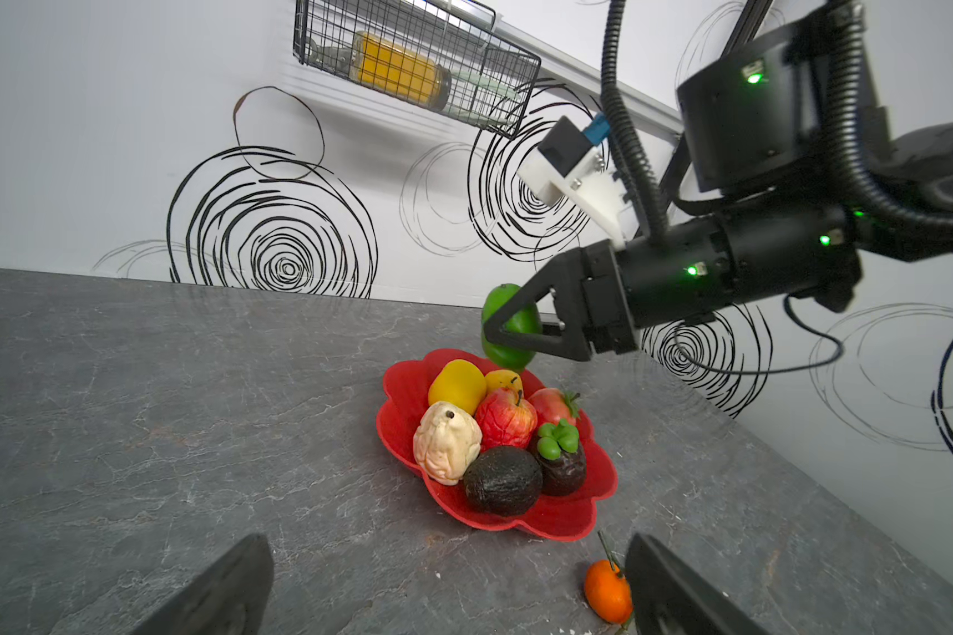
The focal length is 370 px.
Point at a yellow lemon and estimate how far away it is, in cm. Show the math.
Position in the image: (459, 386)
Edge pixels: (435, 379), (487, 390)
Size in the image = √((487 - 435)² + (390 - 379)²) = 53 px
Actual size ≈ 6.0 cm
Distance = focal length × actual size / size in the image = 370 × 6.0 / 53 = 41.9 cm
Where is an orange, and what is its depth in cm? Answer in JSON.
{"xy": [607, 590], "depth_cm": 29.3}
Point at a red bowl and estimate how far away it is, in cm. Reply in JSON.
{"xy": [559, 518], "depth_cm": 33.6}
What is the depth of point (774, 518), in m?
0.468
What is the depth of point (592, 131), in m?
0.246
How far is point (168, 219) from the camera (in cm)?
54.3
